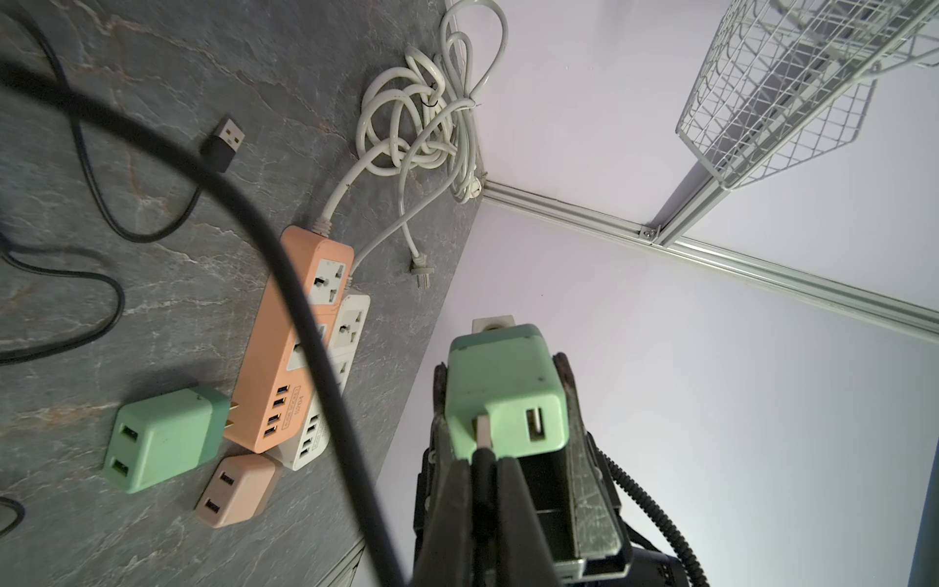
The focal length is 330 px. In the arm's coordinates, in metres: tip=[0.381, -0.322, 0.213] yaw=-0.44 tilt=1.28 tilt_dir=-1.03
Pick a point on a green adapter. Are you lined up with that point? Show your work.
Green adapter: pixel (167, 429)
Where the gripper would land if it went straight down: (14, 279)
Error right in the image ~ -0.032 m (as if seen from straight overhead; perspective puts the point's pixel right of the landing spot)
Error up in the image ~ -0.082 m
Image right, in the arm's axes = (cos(yaw), sin(yaw)) = (cos(-0.44), sin(-0.44)) = (0.905, -0.426)
Image up, in the arm's axes = (-sin(yaw), cos(yaw)) = (0.426, 0.905)
Move = error right * image right + error up * image up = -0.032 * (0.905, -0.426) + (-0.082) * (0.426, 0.905) = (-0.064, -0.061) m
Target = tip + move = (0.381, -0.322) + (-0.064, -0.061) = (0.317, -0.383) m
Distance to move = sqrt((-0.064)**2 + (-0.061)**2) = 0.088 m
Lined up (within 0.02 m)? 0.088 >= 0.02, so no
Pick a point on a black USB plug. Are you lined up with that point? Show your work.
Black USB plug: pixel (223, 143)
Where the gripper would land if it went straight down: (14, 279)
Error right in the image ~ 0.096 m
Error up in the image ~ -0.007 m (as if seen from straight overhead; perspective puts the point's pixel above the landing spot)
Image right, in the arm's axes = (cos(yaw), sin(yaw)) = (cos(-0.44), sin(-0.44)) = (0.905, -0.426)
Image up, in the arm's axes = (-sin(yaw), cos(yaw)) = (0.426, 0.905)
Move = error right * image right + error up * image up = 0.096 * (0.905, -0.426) + (-0.007) * (0.426, 0.905) = (0.084, -0.047) m
Target = tip + move = (0.381, -0.322) + (0.084, -0.047) = (0.465, -0.369) m
Distance to move = sqrt(0.084**2 + (-0.047)**2) = 0.096 m
Lined up (within 0.02 m)? 0.096 >= 0.02, so no
